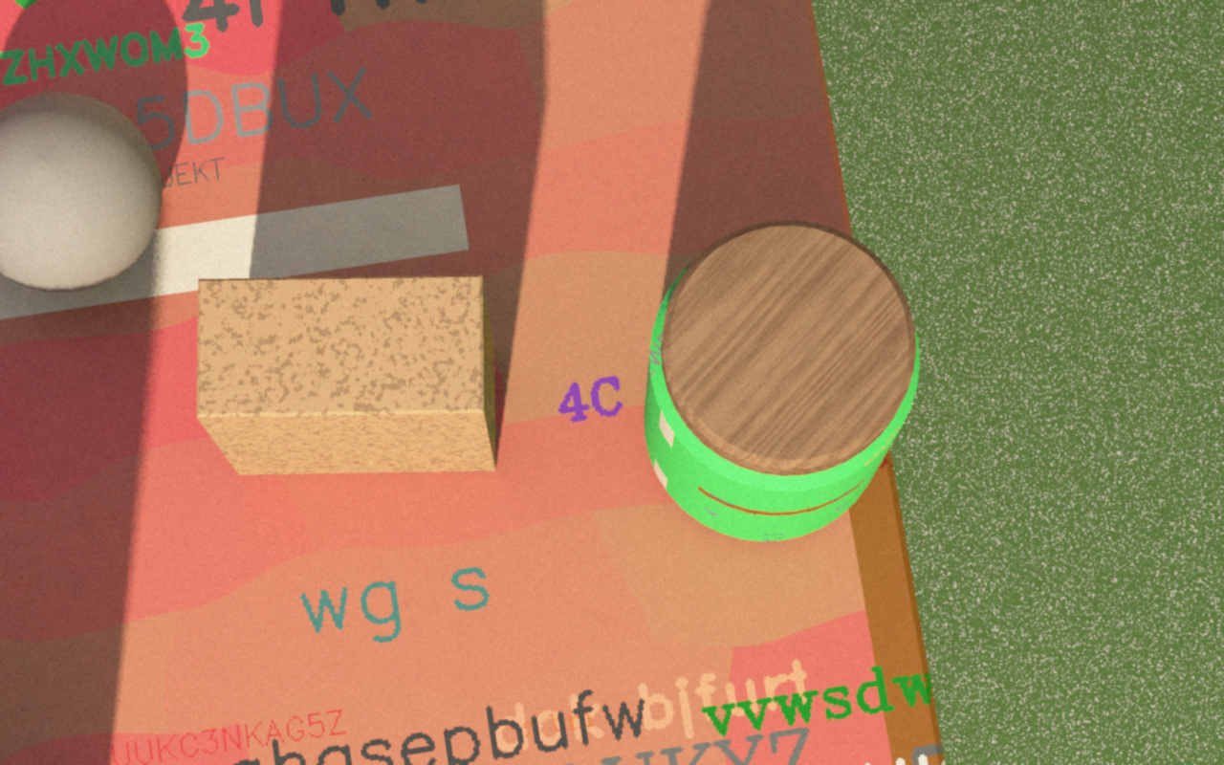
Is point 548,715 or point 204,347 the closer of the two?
point 204,347

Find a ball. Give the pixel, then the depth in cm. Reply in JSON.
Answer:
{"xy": [73, 192], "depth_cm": 81.6}

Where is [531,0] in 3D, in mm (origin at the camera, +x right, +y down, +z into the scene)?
(-24, -113, 884)

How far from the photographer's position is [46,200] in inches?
32.08

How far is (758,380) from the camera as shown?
742mm

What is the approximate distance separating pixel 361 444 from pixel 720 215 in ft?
0.44

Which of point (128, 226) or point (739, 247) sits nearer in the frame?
point (739, 247)

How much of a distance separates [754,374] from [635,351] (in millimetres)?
125

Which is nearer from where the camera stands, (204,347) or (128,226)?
(204,347)

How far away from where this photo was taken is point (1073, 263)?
1.66 m

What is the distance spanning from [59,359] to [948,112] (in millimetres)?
893

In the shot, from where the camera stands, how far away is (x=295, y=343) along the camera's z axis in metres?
0.77

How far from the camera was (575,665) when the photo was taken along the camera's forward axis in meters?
0.85

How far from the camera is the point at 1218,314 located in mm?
1651

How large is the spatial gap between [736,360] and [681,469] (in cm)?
5.9

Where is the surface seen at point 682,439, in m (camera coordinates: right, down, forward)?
(0.018, 0.014, 0.759)

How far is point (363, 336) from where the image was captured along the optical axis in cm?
76.9

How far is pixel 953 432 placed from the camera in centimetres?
163.7
